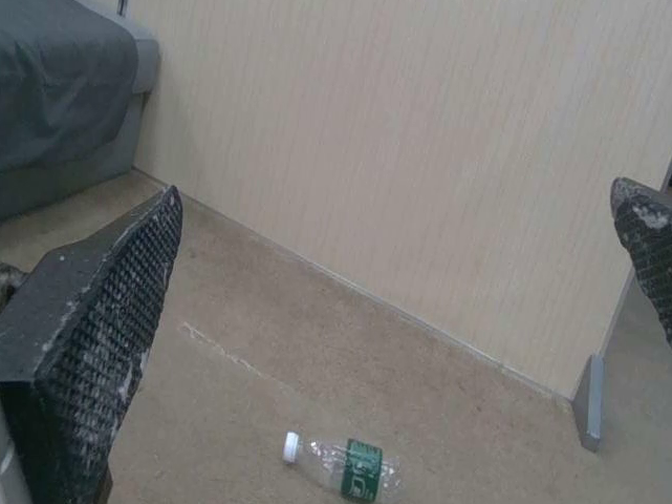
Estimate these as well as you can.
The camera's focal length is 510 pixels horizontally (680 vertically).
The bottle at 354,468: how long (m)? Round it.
0.20

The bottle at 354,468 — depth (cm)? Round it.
76

